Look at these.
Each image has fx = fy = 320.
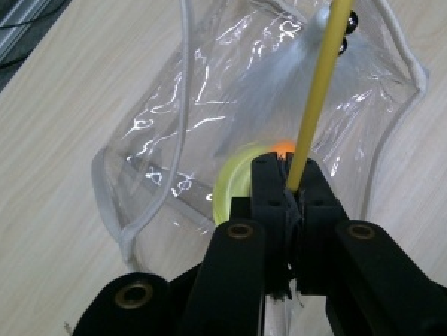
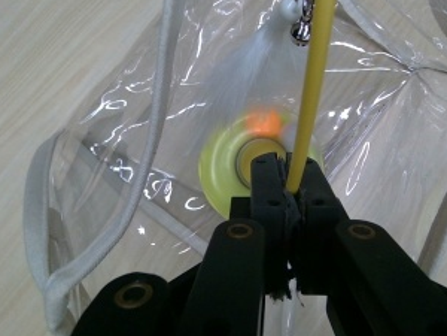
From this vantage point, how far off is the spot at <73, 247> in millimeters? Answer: 285 millimetres
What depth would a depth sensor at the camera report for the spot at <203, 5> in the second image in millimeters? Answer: 282 millimetres
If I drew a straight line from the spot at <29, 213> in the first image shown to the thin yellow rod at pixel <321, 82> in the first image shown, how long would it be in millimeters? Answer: 381 millimetres
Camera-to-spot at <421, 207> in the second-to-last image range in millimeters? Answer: 327 millimetres
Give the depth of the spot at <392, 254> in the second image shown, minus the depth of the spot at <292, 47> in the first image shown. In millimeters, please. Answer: -279 millimetres
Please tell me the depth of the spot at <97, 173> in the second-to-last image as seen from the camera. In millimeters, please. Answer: 264 millimetres
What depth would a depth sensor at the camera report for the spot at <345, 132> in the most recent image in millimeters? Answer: 275 millimetres
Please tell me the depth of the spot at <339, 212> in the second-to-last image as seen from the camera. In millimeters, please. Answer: 83 millimetres
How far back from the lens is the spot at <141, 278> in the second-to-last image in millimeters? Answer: 64 millimetres
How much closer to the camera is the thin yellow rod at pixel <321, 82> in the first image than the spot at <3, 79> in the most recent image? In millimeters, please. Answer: 212 millimetres
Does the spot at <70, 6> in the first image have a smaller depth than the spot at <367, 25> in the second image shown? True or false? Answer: false
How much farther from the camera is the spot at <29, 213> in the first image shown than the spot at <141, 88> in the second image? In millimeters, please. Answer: 87 millimetres
